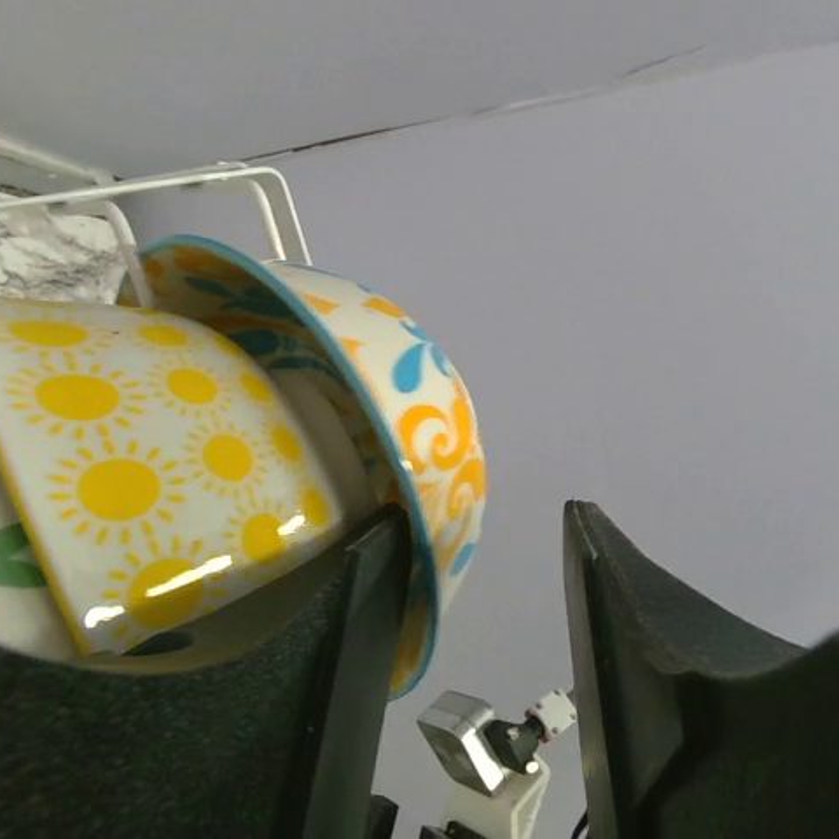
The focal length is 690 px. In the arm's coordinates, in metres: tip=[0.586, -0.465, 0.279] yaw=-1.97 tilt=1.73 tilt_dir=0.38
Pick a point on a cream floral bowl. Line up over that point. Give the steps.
Cream floral bowl: at (228, 289)
Spot straight below the gripper: (465, 517)
Offset right in the image ~ -0.061 m
Offset up in the image ~ 0.008 m
Image right, in the arm's axes = (cos(yaw), sin(yaw)) = (cos(-1.97), sin(-1.97)) = (-0.389, -0.921)
Image up, in the arm's axes = (-sin(yaw), cos(yaw)) = (0.921, -0.389)
Move = offset right * image right + offset up * image up = -0.061 * (-0.389, -0.921) + 0.008 * (0.921, -0.389) = (0.031, 0.053) m
Goal = tip + move = (0.586, -0.465) + (0.031, 0.053) = (0.617, -0.412) m
Length of the move = sqrt(0.031**2 + 0.053**2) = 0.061 m
Lined up before moving (within 0.02 m)? 0.061 >= 0.02, so no
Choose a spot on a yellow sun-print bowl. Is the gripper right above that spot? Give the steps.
Yellow sun-print bowl: at (170, 485)
Spot straight below the gripper: (465, 517)
Offset right in the image ~ -0.024 m
Offset up in the image ~ -0.044 m (measured in the arm's xy plane; from this camera angle, the point appears above the landing spot)
Image right, in the arm's axes = (cos(yaw), sin(yaw)) = (cos(-1.97), sin(-1.97)) = (-0.389, -0.921)
Image up, in the arm's axes = (-sin(yaw), cos(yaw)) = (0.921, -0.389)
Move = offset right * image right + offset up * image up = -0.024 * (-0.389, -0.921) + (-0.044) * (0.921, -0.389) = (-0.031, 0.039) m
Goal = tip + move = (0.586, -0.465) + (-0.031, 0.039) = (0.555, -0.426) m
Length of the move = sqrt((-0.031)**2 + 0.039**2) = 0.050 m
Lined up (within 0.02 m)? 0.050 >= 0.02, so no
